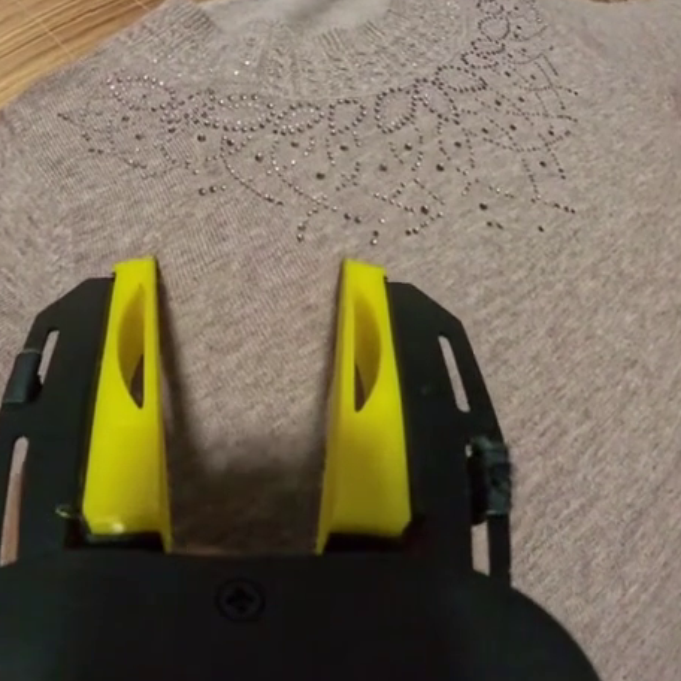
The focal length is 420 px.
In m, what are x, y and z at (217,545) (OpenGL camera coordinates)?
(-0.047, -0.087, -0.162)

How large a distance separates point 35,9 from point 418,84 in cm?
35.2

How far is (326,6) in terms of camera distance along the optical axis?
0.273 metres

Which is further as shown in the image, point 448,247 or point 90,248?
point 448,247

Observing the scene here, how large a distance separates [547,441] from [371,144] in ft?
0.621

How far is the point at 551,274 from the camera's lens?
0.233 metres

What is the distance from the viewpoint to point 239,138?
0.715 ft

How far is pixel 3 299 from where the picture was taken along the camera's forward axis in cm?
16.3

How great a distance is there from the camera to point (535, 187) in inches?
9.67

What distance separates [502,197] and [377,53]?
0.460 feet

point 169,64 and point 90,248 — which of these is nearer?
point 90,248

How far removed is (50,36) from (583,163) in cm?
42.7

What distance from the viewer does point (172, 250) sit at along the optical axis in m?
0.192

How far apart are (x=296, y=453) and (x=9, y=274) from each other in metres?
0.167

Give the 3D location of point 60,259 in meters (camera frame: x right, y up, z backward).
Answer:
(-0.139, 0.038, -0.176)

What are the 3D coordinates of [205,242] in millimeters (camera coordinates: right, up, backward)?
(-66, 48, -197)

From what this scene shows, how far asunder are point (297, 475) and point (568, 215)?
0.220 m

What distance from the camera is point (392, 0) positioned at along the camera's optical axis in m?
0.290

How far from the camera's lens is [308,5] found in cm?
26.9

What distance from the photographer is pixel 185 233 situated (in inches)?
7.71
